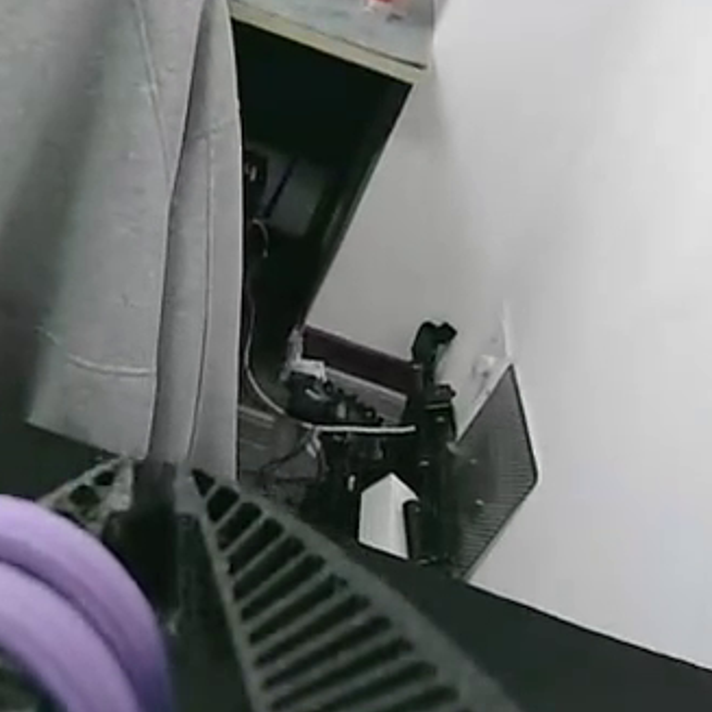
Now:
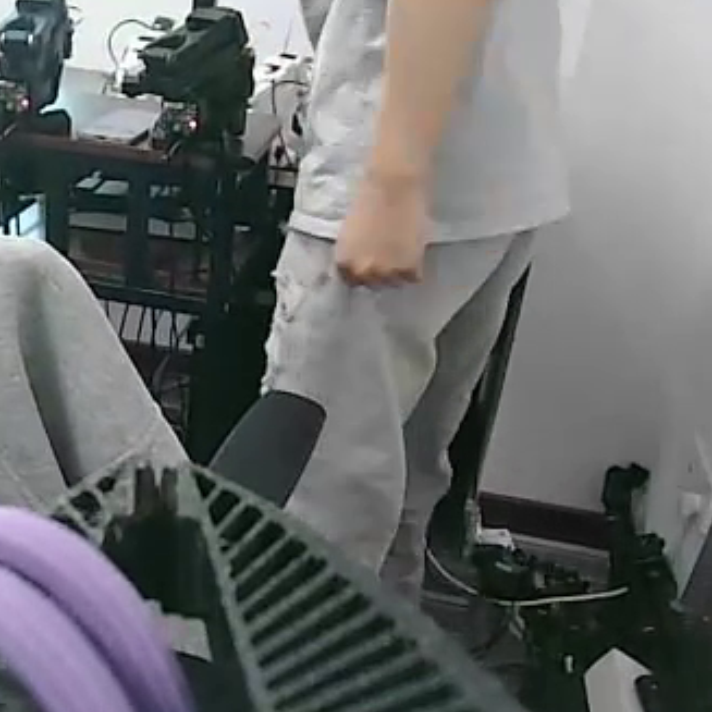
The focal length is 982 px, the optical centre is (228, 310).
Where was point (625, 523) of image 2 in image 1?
[426, 373]
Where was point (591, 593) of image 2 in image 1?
[383, 427]
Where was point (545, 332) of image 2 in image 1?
[395, 190]
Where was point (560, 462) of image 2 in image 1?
[382, 312]
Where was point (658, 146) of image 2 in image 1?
[534, 33]
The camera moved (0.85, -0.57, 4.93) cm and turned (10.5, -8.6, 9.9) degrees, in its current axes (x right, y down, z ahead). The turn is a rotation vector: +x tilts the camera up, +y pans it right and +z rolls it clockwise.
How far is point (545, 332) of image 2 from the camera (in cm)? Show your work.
Same point in image 1: (395, 190)
Lens distortion: small
Without the rotation = (395, 190) rotated by (-10.5, 8.6, -9.9) degrees = (541, 328)
Parallax in x = 541 − 545 = -4 px, too small to triangulate
Estimated depth ≈ 175.7 cm
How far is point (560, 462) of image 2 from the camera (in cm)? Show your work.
Same point in image 1: (382, 312)
Lens distortion: small
Without the rotation = (382, 312) rotated by (-10.5, 8.6, -9.9) degrees = (555, 455)
Parallax in y = 455 − 462 = -7 px, too small to triangulate
Estimated depth ≈ 179.6 cm
